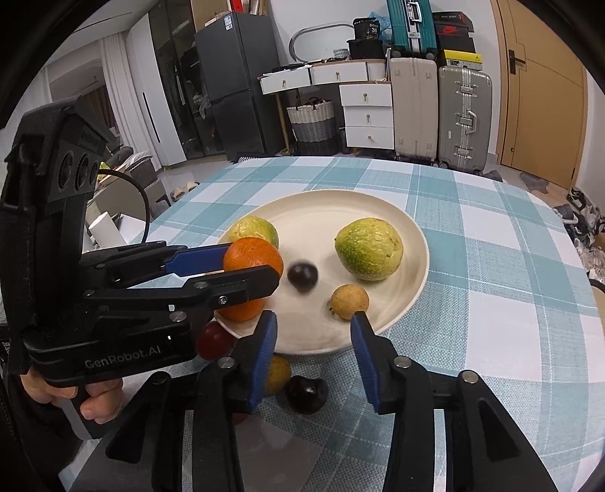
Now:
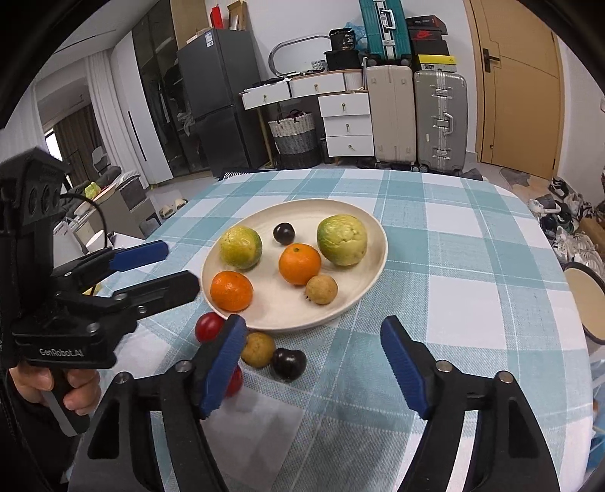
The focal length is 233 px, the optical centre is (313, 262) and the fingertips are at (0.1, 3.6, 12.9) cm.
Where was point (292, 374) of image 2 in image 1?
[310, 407]
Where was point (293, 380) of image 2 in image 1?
[312, 414]
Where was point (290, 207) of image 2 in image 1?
[310, 198]
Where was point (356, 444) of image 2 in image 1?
[378, 487]
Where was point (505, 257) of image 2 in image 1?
[542, 275]
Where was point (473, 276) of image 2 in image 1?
[512, 295]
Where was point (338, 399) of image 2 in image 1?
[362, 436]
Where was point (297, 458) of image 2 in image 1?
out of view
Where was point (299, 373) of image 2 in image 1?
[319, 406]
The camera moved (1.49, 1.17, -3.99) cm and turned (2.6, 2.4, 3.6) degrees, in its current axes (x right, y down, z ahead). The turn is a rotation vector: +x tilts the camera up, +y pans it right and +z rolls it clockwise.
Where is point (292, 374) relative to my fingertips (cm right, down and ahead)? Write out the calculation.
In image 1: (310, 407)
Lens distortion: too large to triangulate
Depth ~ 15.7 cm
Right of the camera ~ -1.6 cm
Down from the camera ~ 8.3 cm
From the fingertips = (right, down, depth) - fingertips = (-1.6, 8.3, 15.7) - (0.1, 3.6, 12.9) = (-1.7, 4.7, 2.8) cm
Between the fingers? no
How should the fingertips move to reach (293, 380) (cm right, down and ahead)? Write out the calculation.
In image 1: (312, 414)
Lens distortion: too large to triangulate
Depth ~ 16.1 cm
Right of the camera ~ -1.5 cm
Down from the camera ~ 9.0 cm
From the fingertips = (right, down, depth) - fingertips = (-1.5, 9.0, 16.1) - (0.1, 3.6, 12.9) = (-1.6, 5.4, 3.2) cm
Between the fingers? no
